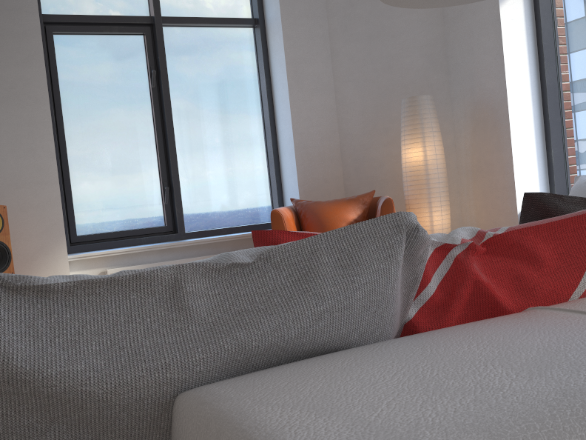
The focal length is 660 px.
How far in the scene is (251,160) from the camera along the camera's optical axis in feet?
19.7

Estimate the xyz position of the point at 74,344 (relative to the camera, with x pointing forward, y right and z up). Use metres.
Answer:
(0.53, -0.18, -0.10)

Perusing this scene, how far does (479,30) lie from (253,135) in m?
2.14

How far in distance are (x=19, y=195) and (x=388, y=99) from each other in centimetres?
308

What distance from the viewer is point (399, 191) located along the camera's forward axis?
5698mm

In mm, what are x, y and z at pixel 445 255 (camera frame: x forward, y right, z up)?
(785, 182, -42)

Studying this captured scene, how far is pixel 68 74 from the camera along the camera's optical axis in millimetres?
5335

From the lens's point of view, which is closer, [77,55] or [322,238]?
[322,238]

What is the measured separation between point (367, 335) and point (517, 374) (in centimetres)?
21

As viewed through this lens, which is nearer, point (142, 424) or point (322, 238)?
point (142, 424)

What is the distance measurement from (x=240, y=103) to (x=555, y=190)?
2.77m

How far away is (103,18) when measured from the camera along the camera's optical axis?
17.7ft

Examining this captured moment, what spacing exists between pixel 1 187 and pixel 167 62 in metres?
1.80

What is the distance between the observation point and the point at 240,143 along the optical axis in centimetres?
595

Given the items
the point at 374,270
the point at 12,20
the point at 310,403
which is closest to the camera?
the point at 310,403

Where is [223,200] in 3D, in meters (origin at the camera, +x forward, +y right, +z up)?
(5.88, -0.63, 0.18)

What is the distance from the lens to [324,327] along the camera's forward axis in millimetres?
603

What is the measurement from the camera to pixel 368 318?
64 cm

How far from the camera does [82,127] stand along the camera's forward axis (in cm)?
538

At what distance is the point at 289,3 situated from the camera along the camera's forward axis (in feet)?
18.6

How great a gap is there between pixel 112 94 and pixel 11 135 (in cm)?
102

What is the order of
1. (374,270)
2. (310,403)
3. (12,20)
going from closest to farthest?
1. (310,403)
2. (374,270)
3. (12,20)

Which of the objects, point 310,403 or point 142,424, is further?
point 142,424
